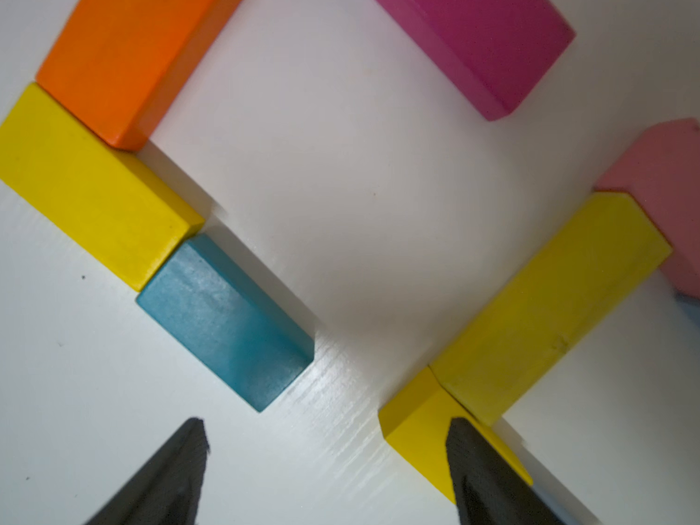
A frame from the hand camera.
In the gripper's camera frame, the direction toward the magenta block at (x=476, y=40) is up.
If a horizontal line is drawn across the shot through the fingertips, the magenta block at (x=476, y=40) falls above it.
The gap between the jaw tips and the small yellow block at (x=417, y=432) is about 46 mm.
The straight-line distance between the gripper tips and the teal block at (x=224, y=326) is 47 mm.
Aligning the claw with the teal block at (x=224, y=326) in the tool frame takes 33 mm left and 22 mm up.
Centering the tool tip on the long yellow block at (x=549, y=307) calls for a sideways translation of 82 mm right.
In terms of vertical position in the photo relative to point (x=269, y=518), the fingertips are further up.
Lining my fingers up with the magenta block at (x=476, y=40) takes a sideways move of 47 mm right.
